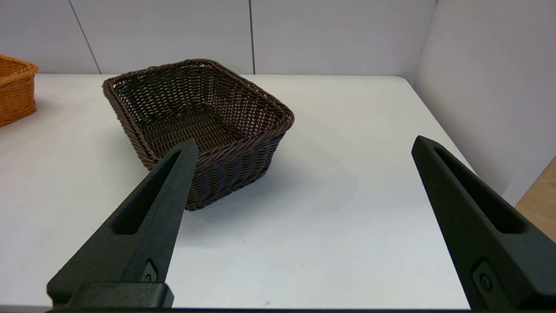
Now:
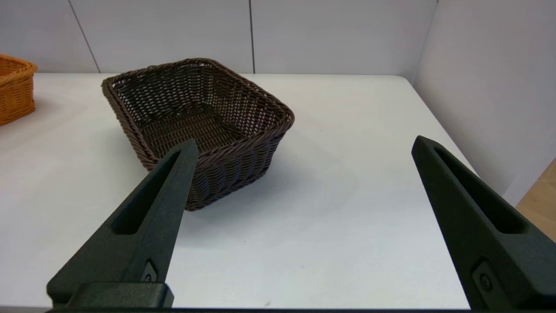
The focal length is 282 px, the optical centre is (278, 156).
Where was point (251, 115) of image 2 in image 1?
[251, 116]
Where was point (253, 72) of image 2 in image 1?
[254, 73]
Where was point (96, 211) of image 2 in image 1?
[97, 211]
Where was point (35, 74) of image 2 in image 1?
[36, 75]
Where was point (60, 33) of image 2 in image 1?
[60, 34]
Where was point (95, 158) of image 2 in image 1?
[96, 159]
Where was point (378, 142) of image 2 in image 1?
[378, 142]
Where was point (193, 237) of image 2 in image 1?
[193, 237]
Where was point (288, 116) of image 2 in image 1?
[288, 117]
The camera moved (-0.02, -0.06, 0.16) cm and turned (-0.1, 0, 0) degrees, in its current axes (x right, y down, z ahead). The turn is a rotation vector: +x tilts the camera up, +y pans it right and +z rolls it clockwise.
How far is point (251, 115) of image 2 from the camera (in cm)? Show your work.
Same point in image 1: (251, 116)
Lens distortion: small
With the camera's turn undone = (251, 116) rotated by (0.1, 0, 0) degrees = (251, 115)
Parallax in x = 251 - 251 = 0 px, too small to triangulate
Depth ≈ 45.6 cm
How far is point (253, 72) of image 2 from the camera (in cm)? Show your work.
Same point in image 1: (254, 73)
Lens distortion: small
With the camera's turn undone = (254, 73) rotated by (0.1, 0, 0) degrees = (254, 72)
Parallax in x = 254 - 253 = 1 px, too small to triangulate
Depth ≈ 72.1 cm
